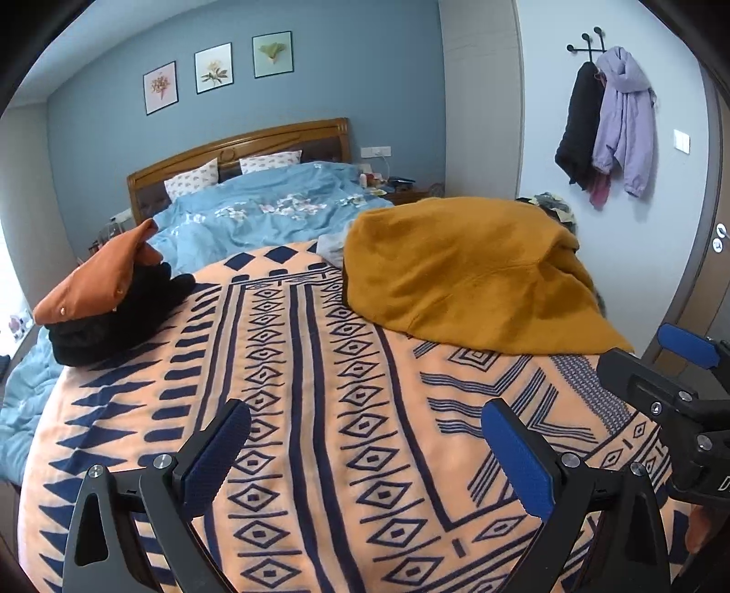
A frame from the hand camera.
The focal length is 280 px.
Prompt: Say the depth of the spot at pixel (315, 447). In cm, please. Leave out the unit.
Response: 21.7

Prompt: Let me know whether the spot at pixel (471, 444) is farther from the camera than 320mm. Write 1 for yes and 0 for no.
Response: 0

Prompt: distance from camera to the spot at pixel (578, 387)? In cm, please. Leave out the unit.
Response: 25.2

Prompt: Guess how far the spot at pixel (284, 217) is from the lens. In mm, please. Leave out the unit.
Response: 977

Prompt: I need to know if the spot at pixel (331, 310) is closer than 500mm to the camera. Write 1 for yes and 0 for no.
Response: 1

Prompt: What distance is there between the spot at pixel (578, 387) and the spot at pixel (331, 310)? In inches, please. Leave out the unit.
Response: 12.7

